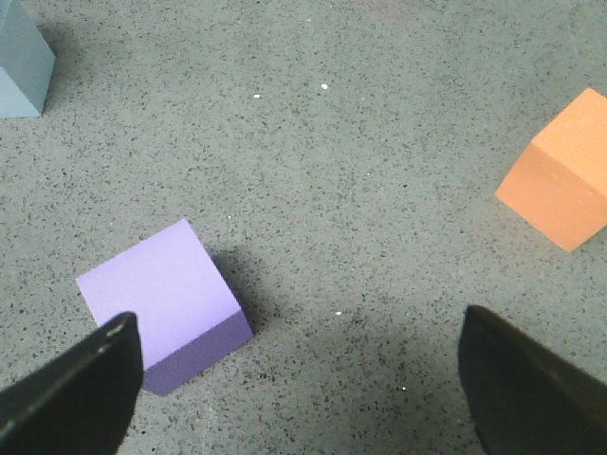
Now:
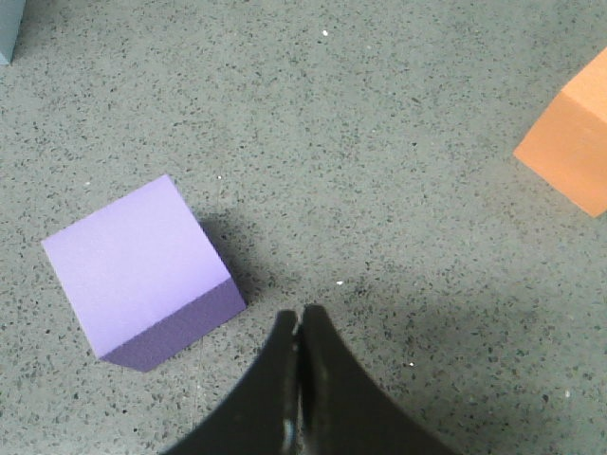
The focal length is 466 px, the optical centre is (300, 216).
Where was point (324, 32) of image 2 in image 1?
[323, 85]
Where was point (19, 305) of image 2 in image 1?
[48, 335]
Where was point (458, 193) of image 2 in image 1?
[445, 231]
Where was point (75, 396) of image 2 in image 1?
hidden
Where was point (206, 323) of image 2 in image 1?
[218, 351]
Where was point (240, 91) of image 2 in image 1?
[248, 139]
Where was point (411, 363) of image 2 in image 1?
[403, 387]
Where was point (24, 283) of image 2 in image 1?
[53, 315]
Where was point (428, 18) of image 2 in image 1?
[416, 72]
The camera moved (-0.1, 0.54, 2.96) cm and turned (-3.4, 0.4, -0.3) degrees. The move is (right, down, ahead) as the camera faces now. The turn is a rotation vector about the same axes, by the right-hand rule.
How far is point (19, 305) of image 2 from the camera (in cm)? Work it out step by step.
Same point in image 1: (48, 335)
Lens distortion: small
Without the rotation = (48, 335) rotated by (3.4, -0.4, 0.3) degrees = (47, 305)
Disparity in x = 47 - 19 = 28 px
Pixels from centre = 47 - 300 = -253 px
Depth = (focal length × move right - pixels from centre × move ahead) / disparity = (466 × (-0.1) - (-253) × 2.96) / 28 = (-46.6 - (-748.88)) / 28 = 702.28 / 28 = 25.1 cm
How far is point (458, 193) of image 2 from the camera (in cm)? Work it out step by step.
Same point in image 1: (445, 231)
Lens distortion: small
Without the rotation = (445, 231) rotated by (3.4, -0.4, 0.3) degrees = (441, 204)
Disparity in x = 441 - 458 = -17 px
Pixels from centre = 441 - 300 = 141 px
Depth = (focal length × move right - pixels from centre × move ahead) / disparity = (466 × (-0.1) - 141 × 2.96) / (-17) = (-46.6 - 417.36) / (-17) = -463.96 / (-17) = 27.3 cm
